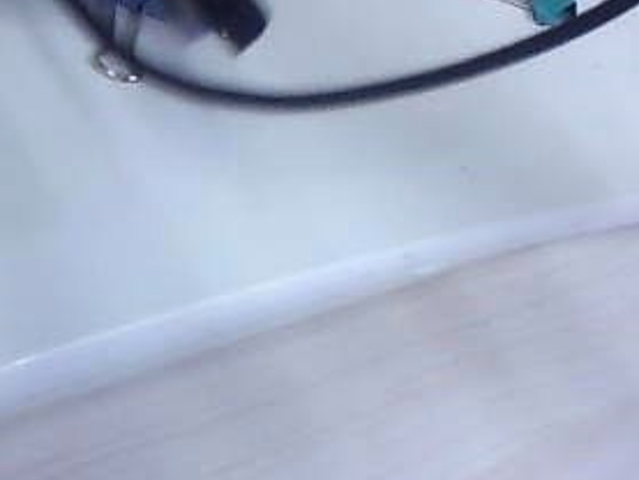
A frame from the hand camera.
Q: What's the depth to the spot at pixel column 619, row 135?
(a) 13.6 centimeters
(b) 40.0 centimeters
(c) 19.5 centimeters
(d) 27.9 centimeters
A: (b)
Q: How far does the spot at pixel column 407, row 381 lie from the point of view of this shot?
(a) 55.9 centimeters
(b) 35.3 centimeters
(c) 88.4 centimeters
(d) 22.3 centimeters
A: (b)
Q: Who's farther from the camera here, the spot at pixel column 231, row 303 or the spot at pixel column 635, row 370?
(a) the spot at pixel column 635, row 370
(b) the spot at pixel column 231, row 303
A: (a)
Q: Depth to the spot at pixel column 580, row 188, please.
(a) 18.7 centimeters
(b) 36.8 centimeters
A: (b)
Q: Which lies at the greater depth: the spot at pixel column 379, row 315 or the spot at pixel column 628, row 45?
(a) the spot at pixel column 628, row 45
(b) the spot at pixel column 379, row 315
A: (a)
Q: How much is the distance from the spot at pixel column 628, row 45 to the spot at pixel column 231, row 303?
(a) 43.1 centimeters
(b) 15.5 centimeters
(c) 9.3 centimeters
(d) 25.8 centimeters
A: (d)
